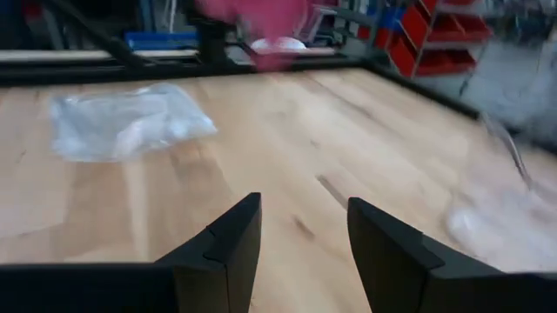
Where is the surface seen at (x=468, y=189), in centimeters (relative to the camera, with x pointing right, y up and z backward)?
(21.4, -3.5, -31.8)

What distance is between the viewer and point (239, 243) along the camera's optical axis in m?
0.067

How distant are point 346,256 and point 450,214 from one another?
0.130 metres

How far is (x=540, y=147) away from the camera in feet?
1.388

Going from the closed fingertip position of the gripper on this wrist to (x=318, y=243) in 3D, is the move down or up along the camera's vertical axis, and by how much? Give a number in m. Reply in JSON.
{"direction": "down", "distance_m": 0.051}

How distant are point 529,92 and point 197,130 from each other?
4.358m

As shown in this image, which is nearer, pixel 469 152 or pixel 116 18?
pixel 469 152

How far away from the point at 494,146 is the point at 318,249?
1.165 feet

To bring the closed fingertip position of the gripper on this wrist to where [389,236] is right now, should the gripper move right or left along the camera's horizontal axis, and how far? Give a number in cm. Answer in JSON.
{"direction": "right", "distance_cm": 1.8}

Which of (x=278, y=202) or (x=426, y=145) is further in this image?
(x=426, y=145)

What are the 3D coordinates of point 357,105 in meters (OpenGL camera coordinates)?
(0.133, 0.091, -0.484)

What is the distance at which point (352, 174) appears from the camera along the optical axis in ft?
1.038

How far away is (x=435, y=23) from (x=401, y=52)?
1.236ft

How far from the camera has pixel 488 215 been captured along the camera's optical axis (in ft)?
0.928

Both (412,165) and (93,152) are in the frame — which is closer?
(93,152)

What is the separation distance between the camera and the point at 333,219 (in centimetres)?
25.5

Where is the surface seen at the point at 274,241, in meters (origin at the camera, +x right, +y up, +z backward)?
(-0.004, -0.067, -0.227)

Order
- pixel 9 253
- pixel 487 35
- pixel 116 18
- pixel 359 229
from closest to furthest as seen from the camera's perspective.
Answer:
pixel 359 229 → pixel 9 253 → pixel 116 18 → pixel 487 35

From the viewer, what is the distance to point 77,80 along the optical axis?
0.429 m

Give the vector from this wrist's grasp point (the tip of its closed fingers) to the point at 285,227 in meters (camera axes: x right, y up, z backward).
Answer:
(-0.006, -0.040, -0.132)

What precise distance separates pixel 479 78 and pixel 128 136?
4.246 meters

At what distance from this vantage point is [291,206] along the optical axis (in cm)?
26.3

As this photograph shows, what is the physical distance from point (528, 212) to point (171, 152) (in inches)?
15.23

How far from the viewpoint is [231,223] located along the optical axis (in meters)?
0.078

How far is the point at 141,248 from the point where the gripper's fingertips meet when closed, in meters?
0.158

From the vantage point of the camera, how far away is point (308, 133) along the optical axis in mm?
382

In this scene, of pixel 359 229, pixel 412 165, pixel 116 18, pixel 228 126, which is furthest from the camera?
pixel 116 18
